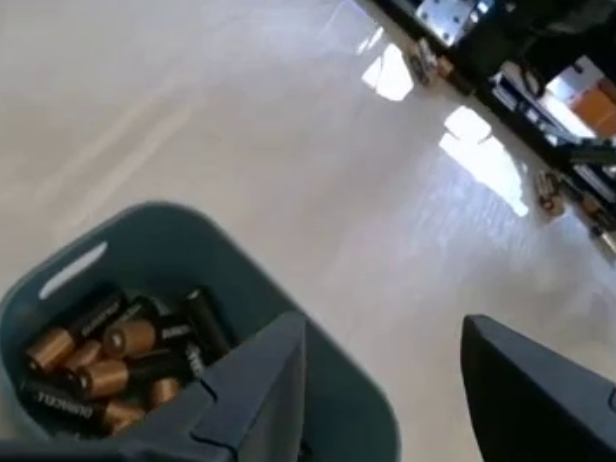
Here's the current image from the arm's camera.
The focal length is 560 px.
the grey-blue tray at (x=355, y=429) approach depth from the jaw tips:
11.1 cm
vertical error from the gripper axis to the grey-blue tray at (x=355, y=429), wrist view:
Down 10.9 cm
